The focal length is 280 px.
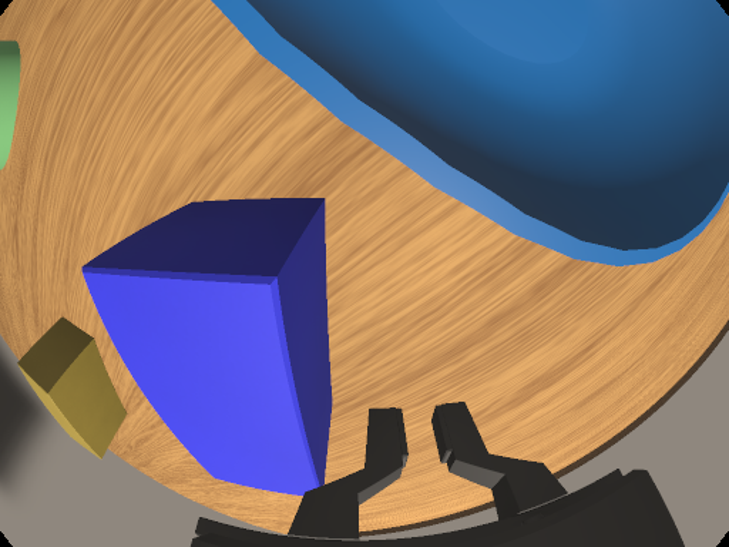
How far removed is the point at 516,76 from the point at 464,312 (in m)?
0.079

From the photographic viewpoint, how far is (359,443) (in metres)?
0.140

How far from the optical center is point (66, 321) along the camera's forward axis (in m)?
0.104

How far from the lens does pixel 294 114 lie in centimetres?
6.5

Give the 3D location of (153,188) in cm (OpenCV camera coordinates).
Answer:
(-7.3, -2.9, 7.3)

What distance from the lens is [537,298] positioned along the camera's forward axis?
0.304 feet

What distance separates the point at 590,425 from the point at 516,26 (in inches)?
10.61

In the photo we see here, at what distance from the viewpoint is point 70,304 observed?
9.9 cm

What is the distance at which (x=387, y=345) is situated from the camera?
102mm

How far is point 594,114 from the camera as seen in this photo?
0.167 feet

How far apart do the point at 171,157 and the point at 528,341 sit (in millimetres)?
153

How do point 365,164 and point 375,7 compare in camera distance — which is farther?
point 365,164

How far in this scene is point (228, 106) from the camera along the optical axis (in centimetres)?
6.3

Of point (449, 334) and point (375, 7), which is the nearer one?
point (375, 7)

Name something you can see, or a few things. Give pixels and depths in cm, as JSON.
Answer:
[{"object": "block", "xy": [229, 334], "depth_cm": 3.9}]

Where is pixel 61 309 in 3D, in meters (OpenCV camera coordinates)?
(-0.198, 0.024, 0.102)

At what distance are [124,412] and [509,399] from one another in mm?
279
